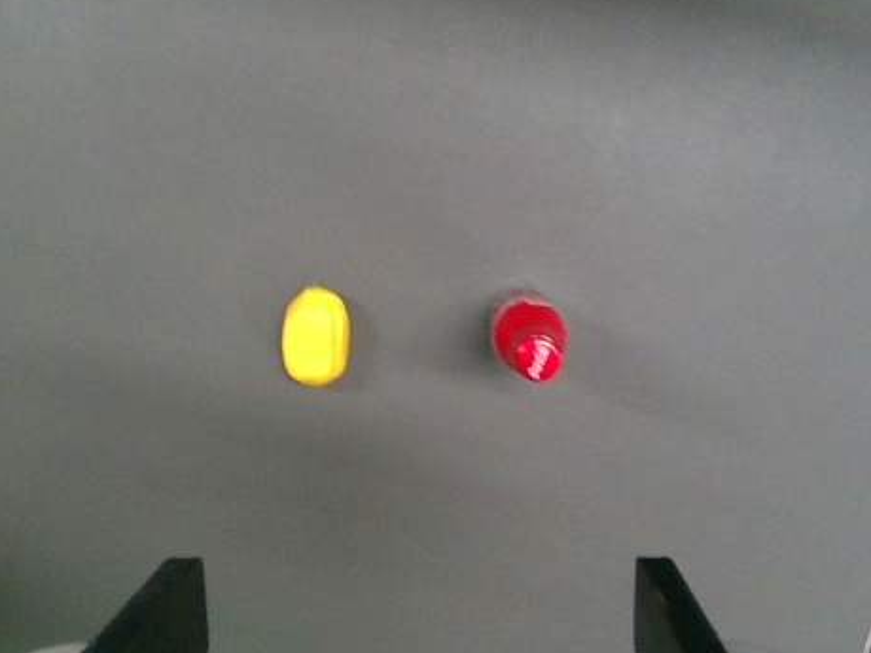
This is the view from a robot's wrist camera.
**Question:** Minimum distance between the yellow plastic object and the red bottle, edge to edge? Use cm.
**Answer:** 11

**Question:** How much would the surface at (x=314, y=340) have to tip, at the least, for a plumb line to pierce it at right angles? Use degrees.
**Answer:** 7

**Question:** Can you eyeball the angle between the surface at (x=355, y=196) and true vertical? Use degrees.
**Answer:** 90

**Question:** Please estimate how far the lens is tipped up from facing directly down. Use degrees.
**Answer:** 9

